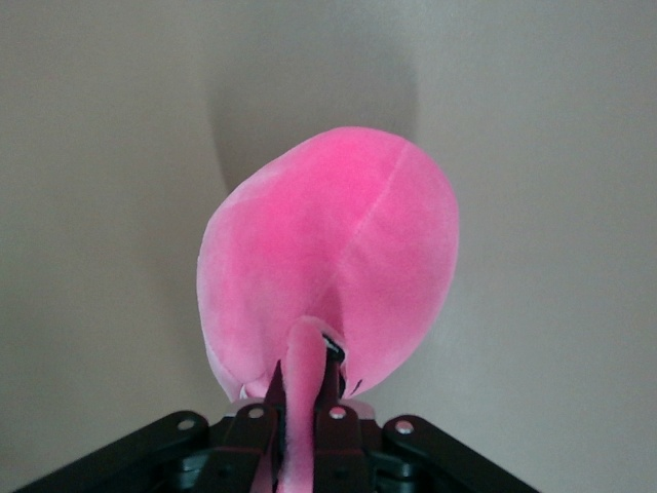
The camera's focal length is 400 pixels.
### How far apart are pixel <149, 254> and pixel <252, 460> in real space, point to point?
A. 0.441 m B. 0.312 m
B. 0.312 m

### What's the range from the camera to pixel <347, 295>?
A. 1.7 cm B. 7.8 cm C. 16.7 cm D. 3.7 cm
C. 16.7 cm

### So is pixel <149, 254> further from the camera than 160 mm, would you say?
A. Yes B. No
A. Yes

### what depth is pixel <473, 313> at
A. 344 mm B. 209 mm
A. 344 mm

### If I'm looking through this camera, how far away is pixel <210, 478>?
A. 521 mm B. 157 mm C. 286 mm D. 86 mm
D. 86 mm

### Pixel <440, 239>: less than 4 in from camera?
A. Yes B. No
B. No

